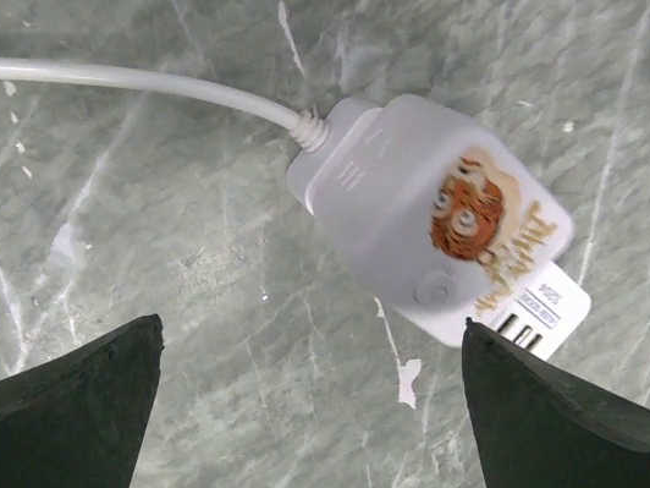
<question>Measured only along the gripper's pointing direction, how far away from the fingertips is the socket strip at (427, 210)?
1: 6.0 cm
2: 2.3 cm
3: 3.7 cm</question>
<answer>2</answer>
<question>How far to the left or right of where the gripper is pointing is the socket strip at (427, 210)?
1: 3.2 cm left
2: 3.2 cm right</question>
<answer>2</answer>
